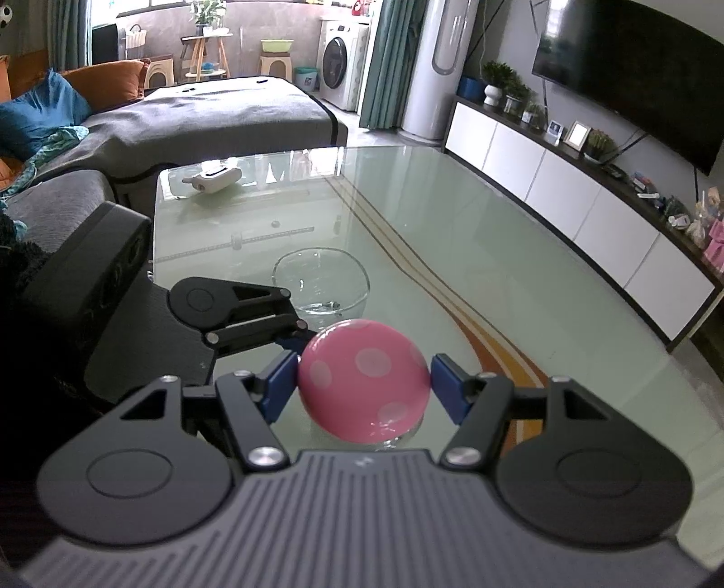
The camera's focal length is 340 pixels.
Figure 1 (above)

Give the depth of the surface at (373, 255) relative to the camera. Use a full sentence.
The camera sees the surface at (373, 255) at a depth of 18.9 inches.
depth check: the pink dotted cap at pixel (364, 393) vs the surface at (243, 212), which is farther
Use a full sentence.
In terms of distance to the camera, between the pink dotted cap at pixel (364, 393) and the surface at (243, 212) the larger belongs to the surface at (243, 212).
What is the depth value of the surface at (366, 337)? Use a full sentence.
Measured from the camera, the surface at (366, 337) is 5.2 inches away.
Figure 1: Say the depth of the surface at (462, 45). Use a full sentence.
The surface at (462, 45) appears at a camera distance of 91.0 inches.
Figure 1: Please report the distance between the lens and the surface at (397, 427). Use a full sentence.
The distance from the camera to the surface at (397, 427) is 4.9 inches.
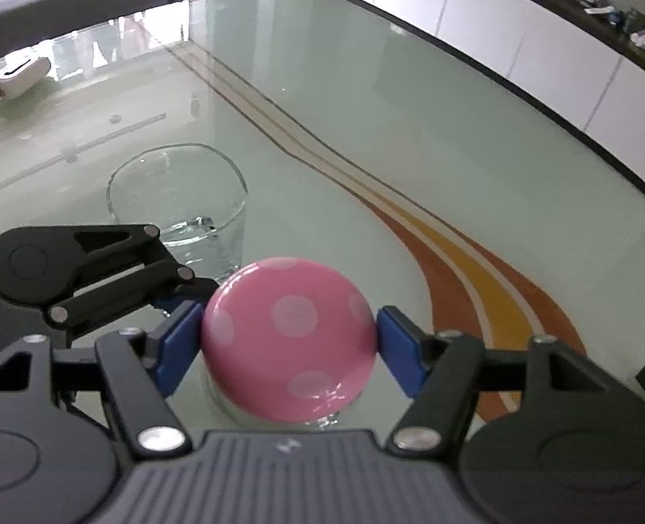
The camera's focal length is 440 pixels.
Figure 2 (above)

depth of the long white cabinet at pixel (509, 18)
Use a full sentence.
The camera sees the long white cabinet at pixel (509, 18) at a depth of 64.7 inches.
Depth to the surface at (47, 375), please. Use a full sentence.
The z-distance from the camera to the surface at (47, 375) is 2.8 inches.
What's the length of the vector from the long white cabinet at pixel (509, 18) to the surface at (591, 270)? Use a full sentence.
The real-world distance between the long white cabinet at pixel (509, 18) and the surface at (591, 270) is approximately 69.5 inches.
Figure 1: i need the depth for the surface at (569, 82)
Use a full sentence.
The estimated depth of the surface at (569, 82) from the camera is 69.4 inches.
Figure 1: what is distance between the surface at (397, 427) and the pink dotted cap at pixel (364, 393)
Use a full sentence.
The distance of the surface at (397, 427) from the pink dotted cap at pixel (364, 393) is about 0.8 inches.
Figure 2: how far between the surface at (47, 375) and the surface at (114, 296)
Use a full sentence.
The real-world distance between the surface at (47, 375) and the surface at (114, 296) is approximately 4.6 inches.
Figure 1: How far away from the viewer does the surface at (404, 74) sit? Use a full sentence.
The estimated depth of the surface at (404, 74) from the camera is 102.4 inches.
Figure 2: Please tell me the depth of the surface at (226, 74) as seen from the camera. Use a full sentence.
As far as I can tell, the surface at (226, 74) is 20.2 inches from the camera.
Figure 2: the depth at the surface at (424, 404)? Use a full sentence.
The surface at (424, 404) has a depth from the camera of 2.8 inches.
